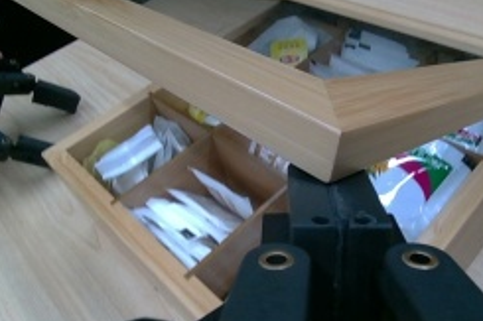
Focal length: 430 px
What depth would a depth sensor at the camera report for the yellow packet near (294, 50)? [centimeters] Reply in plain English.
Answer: The yellow packet near (294, 50) sits about 32.6 centimeters away.
